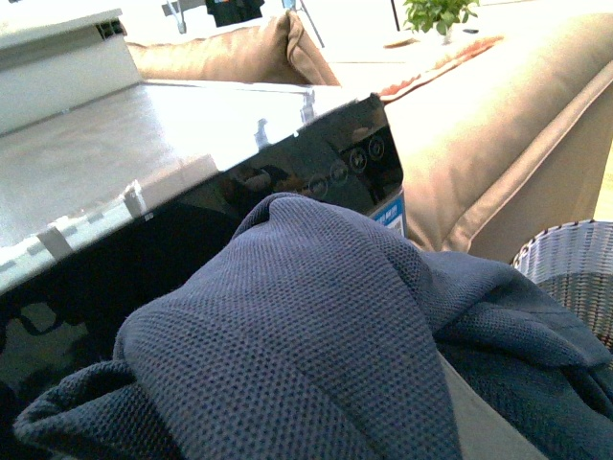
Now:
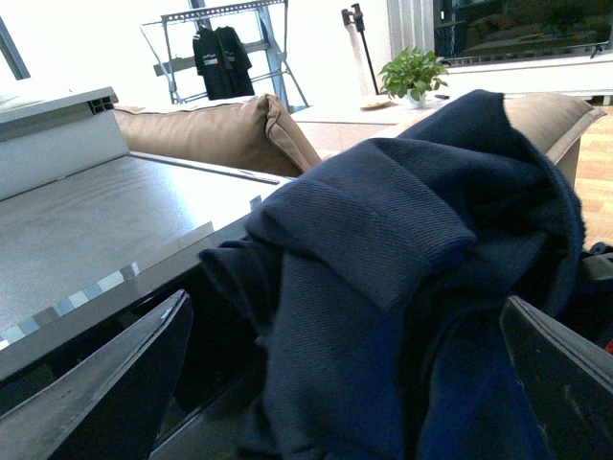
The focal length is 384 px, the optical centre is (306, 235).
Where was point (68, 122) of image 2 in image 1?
[77, 47]
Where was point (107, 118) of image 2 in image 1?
[118, 43]
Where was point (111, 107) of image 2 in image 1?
[121, 32]
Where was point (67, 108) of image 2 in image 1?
[75, 31]
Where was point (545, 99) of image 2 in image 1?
[595, 17]
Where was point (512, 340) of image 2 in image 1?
on the gripper
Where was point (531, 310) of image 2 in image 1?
on the gripper
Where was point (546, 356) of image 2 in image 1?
on the gripper
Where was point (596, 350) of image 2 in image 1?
on the gripper
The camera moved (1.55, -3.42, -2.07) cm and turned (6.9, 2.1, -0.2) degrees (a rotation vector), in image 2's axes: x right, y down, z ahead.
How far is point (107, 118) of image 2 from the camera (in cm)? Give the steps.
Match in image 1: (118, 43)
Lens distortion: small
Without the rotation = (118, 43) rotated by (-6.9, -2.1, 0.2) degrees = (111, 94)
Shift in y = 94 - 118 = -24 px
Pixels from centre = 94 - 235 = -141 px
Depth = (focal length · move down - pixels from centre · move ahead) / shift = (384 · (-3.42) - (-141) · (-2.07)) / (-24) = (-1313.28 - 291.87) / (-24) = -1605.15 / (-24) = 66.9 cm
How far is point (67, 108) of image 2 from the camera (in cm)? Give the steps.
Match in image 1: (75, 31)
Lens distortion: small
Without the rotation = (75, 31) rotated by (-6.9, -2.1, 0.2) degrees = (69, 82)
Shift in y = 82 - 108 = -26 px
Pixels from centre = 82 - 235 = -153 px
Depth = (focal length · move down - pixels from centre · move ahead) / shift = (384 · (-3.42) - (-153) · (-2.07)) / (-26) = (-1313.28 - 316.71) / (-26) = -1629.99 / (-26) = 62.7 cm
